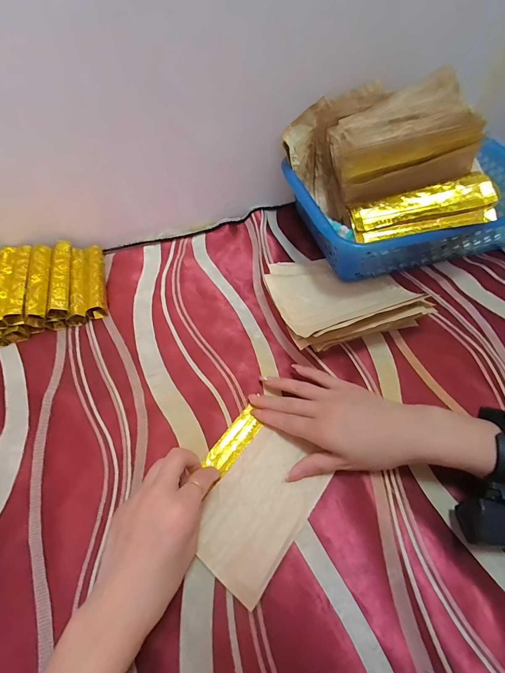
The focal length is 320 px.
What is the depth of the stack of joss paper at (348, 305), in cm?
39.9
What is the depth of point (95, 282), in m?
0.451
